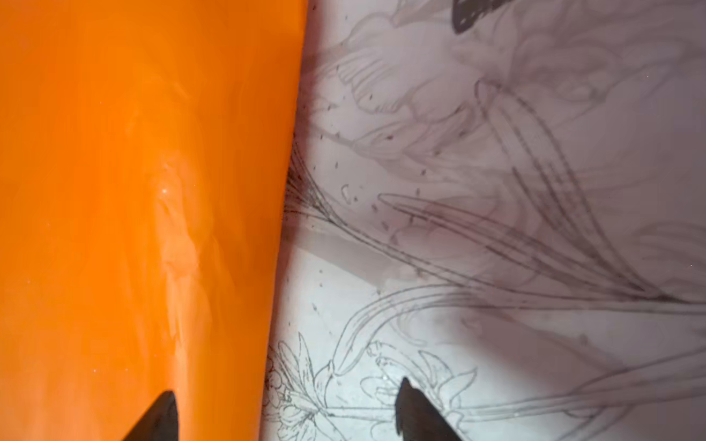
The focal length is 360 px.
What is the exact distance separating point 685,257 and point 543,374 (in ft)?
0.134

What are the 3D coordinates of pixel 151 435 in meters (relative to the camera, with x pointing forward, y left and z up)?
(0.072, 0.043, -0.043)

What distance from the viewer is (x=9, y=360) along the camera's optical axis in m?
0.173

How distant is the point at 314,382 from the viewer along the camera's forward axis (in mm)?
148

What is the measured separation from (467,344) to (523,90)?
0.225 ft

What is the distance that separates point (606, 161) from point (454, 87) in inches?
1.55

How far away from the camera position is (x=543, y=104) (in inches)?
3.94

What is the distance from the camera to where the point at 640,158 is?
0.094m

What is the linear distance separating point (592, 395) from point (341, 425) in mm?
82

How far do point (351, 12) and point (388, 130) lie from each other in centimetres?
3.9

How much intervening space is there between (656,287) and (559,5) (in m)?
0.065

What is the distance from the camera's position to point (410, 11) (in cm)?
11.1

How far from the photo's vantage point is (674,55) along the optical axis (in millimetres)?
89

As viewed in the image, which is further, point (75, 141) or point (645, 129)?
point (75, 141)

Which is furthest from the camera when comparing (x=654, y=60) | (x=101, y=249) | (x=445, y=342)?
(x=101, y=249)

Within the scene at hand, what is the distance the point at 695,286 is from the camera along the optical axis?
0.093 metres

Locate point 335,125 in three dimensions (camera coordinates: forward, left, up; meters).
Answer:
(0.128, 0.007, 0.032)

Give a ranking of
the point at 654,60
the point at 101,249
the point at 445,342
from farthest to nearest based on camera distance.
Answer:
the point at 101,249 → the point at 445,342 → the point at 654,60

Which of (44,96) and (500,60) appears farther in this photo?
(44,96)

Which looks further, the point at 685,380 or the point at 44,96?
the point at 44,96

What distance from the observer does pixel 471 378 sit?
0.388 ft

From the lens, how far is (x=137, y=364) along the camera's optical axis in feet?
0.506

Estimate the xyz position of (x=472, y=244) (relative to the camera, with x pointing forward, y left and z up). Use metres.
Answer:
(0.113, -0.033, -0.006)
